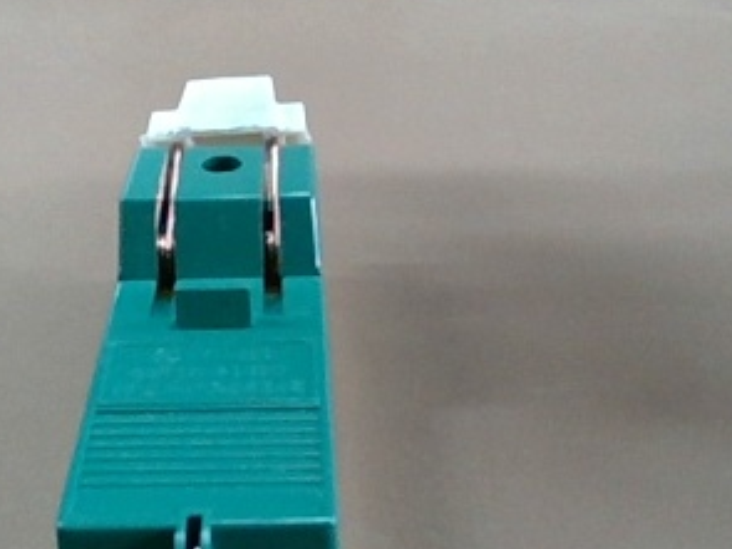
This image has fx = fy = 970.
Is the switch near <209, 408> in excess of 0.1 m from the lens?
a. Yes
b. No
a.

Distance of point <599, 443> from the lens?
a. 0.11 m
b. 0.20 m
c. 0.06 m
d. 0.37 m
b.

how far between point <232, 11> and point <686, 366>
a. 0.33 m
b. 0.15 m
a.

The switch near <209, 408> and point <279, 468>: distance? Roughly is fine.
0.02 m

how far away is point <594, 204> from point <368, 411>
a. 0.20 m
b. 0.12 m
b.

